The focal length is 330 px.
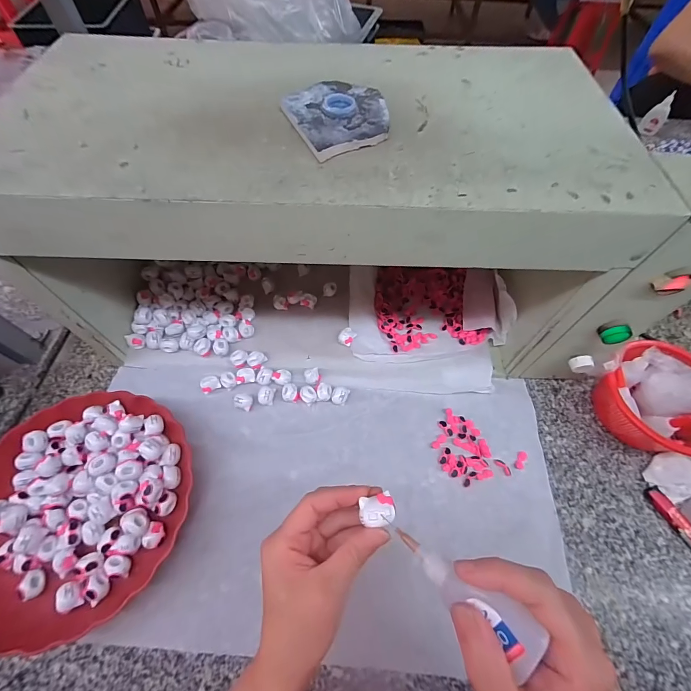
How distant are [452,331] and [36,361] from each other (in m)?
0.619

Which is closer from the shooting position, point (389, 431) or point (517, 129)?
point (517, 129)

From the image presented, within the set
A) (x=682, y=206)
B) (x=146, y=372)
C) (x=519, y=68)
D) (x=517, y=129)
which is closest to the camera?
(x=682, y=206)

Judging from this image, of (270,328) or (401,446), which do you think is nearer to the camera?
(401,446)

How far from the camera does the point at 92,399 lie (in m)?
0.414

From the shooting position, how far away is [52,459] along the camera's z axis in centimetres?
37.5

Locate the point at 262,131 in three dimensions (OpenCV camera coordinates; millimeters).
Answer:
(-71, -184, 285)

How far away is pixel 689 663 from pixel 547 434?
24.2 centimetres

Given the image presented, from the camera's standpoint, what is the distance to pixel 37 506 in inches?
14.68

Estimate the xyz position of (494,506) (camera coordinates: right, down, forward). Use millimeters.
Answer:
(182, 196, 406)

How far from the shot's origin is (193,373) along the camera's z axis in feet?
1.552

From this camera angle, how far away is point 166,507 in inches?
15.01

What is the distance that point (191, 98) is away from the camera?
0.314m

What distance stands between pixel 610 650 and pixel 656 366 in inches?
12.42

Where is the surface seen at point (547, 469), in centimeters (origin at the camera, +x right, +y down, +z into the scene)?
(26.2, 16.0, 43.0)

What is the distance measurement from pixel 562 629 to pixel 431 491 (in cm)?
25.0

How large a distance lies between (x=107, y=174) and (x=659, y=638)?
0.675 metres

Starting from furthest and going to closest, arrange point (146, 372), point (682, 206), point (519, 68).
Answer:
point (146, 372)
point (519, 68)
point (682, 206)

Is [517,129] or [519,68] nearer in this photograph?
[517,129]

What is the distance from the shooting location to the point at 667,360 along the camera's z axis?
1.297 feet

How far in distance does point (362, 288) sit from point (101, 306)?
358mm

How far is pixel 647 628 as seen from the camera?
0.348 m

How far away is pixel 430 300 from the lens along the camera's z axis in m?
0.536
